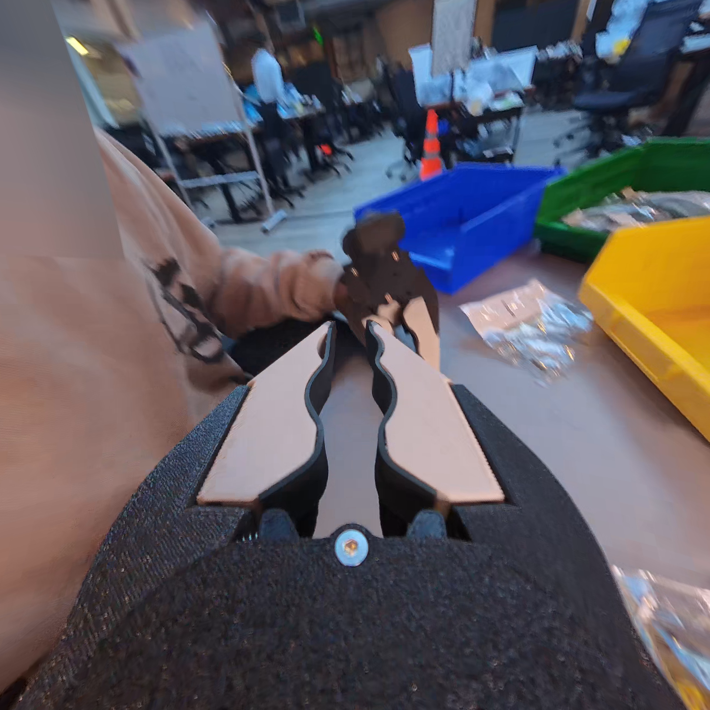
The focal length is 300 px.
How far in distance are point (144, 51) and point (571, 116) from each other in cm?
582.5

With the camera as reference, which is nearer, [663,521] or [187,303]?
[663,521]

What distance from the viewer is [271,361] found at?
35.9 centimetres

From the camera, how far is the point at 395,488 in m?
0.072

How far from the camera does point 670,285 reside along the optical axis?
322 millimetres

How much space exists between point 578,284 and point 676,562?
33.3 cm

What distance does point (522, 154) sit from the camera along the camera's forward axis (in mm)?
3656

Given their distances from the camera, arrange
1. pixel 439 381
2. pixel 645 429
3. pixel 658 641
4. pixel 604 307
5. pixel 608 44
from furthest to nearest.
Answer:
pixel 608 44, pixel 604 307, pixel 645 429, pixel 658 641, pixel 439 381

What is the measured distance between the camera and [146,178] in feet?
1.119

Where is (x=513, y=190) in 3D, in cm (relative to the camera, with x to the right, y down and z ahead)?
(28.9, -30.0, 54.4)

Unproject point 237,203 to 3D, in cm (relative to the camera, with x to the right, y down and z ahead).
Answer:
(-158.2, -205.1, 402.5)

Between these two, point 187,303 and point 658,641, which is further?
point 187,303

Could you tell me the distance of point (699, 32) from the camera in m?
2.342

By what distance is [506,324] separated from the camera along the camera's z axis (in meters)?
0.350

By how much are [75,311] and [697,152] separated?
0.846 metres

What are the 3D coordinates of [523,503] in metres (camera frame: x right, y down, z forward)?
(0.035, 0.031, 0.062)

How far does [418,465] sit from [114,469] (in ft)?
0.815

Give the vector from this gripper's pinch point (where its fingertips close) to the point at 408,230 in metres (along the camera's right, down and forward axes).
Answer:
(0.105, -0.230, 0.430)

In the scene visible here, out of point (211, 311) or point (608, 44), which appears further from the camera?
point (608, 44)

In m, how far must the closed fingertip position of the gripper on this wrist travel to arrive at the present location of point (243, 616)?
0.122

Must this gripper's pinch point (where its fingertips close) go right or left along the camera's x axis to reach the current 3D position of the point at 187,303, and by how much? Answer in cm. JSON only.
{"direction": "left", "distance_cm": 17.9}

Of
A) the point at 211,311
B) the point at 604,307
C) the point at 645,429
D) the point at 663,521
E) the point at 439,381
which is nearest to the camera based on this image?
the point at 439,381

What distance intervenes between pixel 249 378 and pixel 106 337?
0.158m

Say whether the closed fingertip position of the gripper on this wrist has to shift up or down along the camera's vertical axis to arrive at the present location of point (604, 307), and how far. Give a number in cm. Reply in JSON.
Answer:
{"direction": "up", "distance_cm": 3.6}

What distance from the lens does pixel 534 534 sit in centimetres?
5.7

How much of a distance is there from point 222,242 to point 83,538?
3.334m

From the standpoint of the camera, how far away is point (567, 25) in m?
4.955
